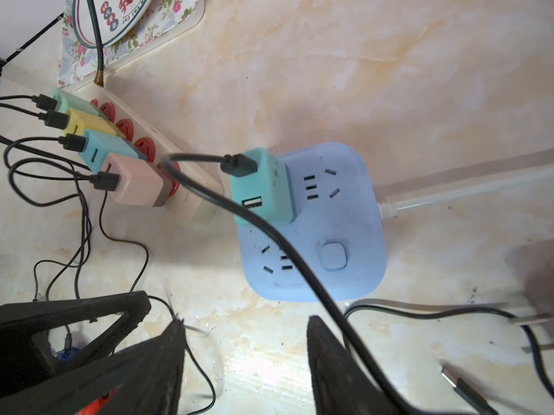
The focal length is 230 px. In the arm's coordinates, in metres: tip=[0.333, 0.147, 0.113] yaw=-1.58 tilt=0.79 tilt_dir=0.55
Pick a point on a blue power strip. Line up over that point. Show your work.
Blue power strip: at (336, 234)
Spot straight below the gripper: (297, 299)
Offset right in the image ~ 0.027 m
Offset up in the image ~ 0.040 m
Image right, in the arm's axes = (cos(yaw), sin(yaw)) = (cos(-1.58), sin(-1.58)) = (-0.009, -1.000)
Image up, in the arm's axes = (-sin(yaw), cos(yaw)) = (1.000, -0.009)
Move = offset right * image right + offset up * image up = 0.027 * (-0.009, -1.000) + 0.040 * (1.000, -0.009) = (0.040, -0.027) m
Target = tip + move = (0.333, 0.147) + (0.040, -0.027) = (0.373, 0.120) m
Distance to move = sqrt(0.040**2 + (-0.027)**2) = 0.048 m
Already lined up (within 0.02 m)? 0.048 >= 0.02, so no
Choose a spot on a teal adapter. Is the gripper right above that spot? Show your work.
Teal adapter: at (262, 189)
Spot straight below the gripper: (297, 299)
Offset right in the image ~ -0.005 m
Offset up in the image ~ 0.062 m
Image right, in the arm's axes = (cos(yaw), sin(yaw)) = (cos(-1.58), sin(-1.58)) = (-0.009, -1.000)
Image up, in the arm's axes = (-sin(yaw), cos(yaw)) = (1.000, -0.009)
Move = offset right * image right + offset up * image up = -0.005 * (-0.009, -1.000) + 0.062 * (1.000, -0.009) = (0.062, 0.004) m
Target = tip + move = (0.333, 0.147) + (0.062, 0.004) = (0.395, 0.151) m
Distance to move = sqrt(0.062**2 + 0.004**2) = 0.062 m
Lined up (within 0.02 m)? 0.062 >= 0.02, so no
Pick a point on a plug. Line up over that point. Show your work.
Plug: at (144, 187)
Spot straight below the gripper: (297, 299)
Offset right in the image ~ -0.115 m
Offset up in the image ~ 0.076 m
Image right, in the arm's axes = (cos(yaw), sin(yaw)) = (cos(-1.58), sin(-1.58)) = (-0.009, -1.000)
Image up, in the arm's axes = (-sin(yaw), cos(yaw)) = (1.000, -0.009)
Move = offset right * image right + offset up * image up = -0.115 * (-0.009, -1.000) + 0.076 * (1.000, -0.009) = (0.077, 0.114) m
Target = tip + move = (0.333, 0.147) + (0.077, 0.114) = (0.410, 0.261) m
Distance to move = sqrt(0.077**2 + 0.114**2) = 0.138 m
Already lined up (within 0.02 m)? 0.138 >= 0.02, so no
